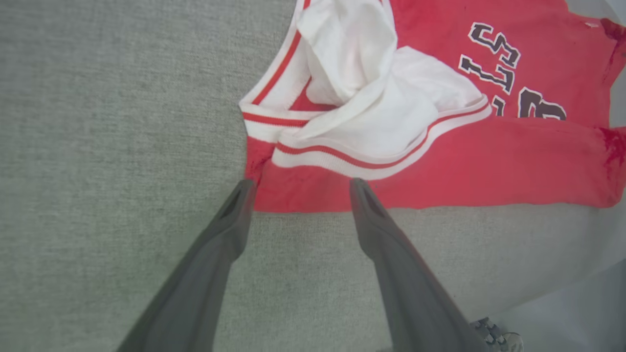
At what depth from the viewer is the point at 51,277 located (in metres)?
0.100

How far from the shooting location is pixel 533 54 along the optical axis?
224 mm

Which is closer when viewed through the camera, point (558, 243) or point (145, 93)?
point (145, 93)

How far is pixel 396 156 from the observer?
0.416ft

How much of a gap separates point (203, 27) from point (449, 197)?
19.3cm

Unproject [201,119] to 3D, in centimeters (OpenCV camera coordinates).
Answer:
(-5.6, -2.4, 12.2)

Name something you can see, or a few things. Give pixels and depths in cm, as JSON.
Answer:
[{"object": "garment", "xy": [440, 161], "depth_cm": 16.8}]

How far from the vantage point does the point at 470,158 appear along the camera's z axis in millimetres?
179

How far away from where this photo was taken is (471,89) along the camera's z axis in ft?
0.486

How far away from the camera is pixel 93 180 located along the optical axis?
10.6 centimetres

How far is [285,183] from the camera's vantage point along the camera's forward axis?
128mm

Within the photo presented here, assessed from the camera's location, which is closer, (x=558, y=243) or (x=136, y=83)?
(x=136, y=83)

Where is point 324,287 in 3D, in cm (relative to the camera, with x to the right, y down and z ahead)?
(0.8, 7.5, 14.9)

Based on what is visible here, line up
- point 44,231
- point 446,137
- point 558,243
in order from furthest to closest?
point 558,243
point 446,137
point 44,231

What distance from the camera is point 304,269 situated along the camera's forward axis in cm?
14.3

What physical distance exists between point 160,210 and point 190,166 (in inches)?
0.99

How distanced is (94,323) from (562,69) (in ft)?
1.401

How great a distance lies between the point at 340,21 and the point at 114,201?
0.131m
